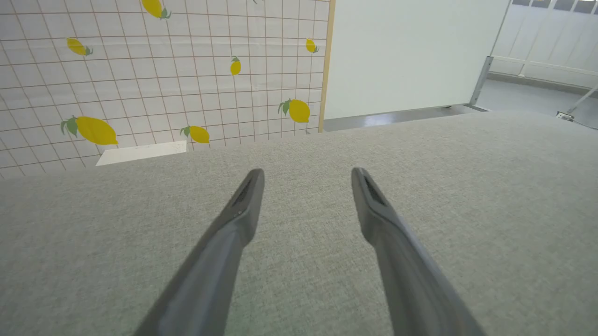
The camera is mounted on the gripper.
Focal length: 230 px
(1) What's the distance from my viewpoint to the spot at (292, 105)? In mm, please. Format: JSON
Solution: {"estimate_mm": 776}
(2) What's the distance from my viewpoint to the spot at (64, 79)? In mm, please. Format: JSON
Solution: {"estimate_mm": 520}
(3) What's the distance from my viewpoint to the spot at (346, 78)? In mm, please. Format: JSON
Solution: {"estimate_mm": 1012}
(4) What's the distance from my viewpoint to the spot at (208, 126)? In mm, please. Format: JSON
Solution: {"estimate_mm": 708}
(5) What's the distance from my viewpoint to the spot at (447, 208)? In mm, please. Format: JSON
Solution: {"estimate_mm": 167}
